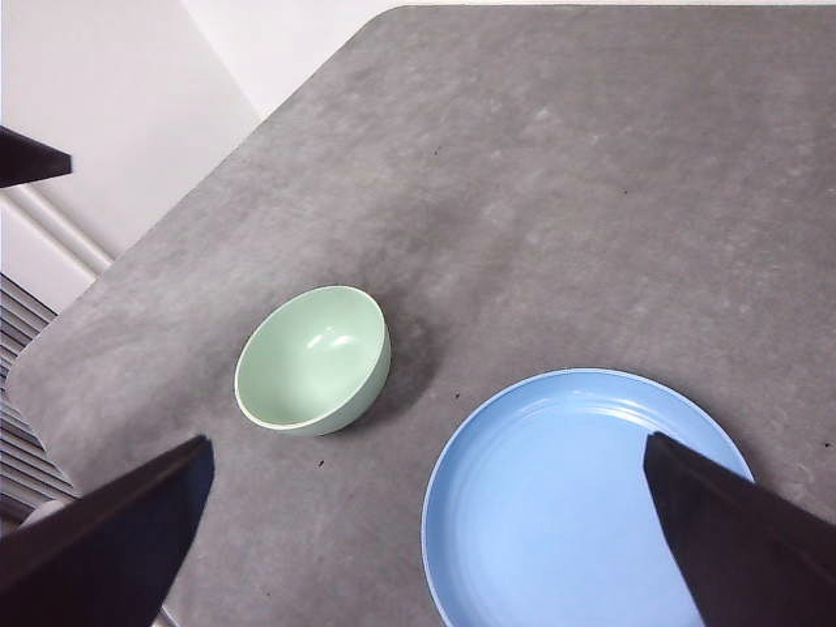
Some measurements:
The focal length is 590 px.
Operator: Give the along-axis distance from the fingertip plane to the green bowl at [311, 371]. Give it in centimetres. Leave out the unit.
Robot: 38
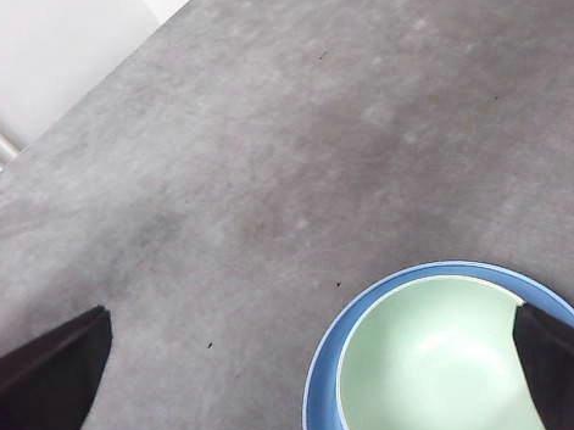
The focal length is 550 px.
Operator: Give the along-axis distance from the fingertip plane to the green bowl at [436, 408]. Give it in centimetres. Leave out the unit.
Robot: 19
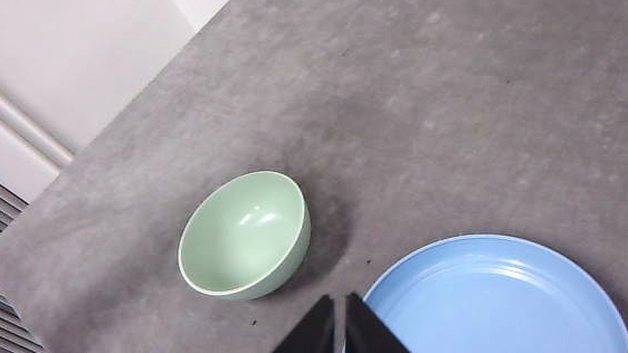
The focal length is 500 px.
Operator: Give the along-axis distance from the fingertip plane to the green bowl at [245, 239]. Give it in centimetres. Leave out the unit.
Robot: 39
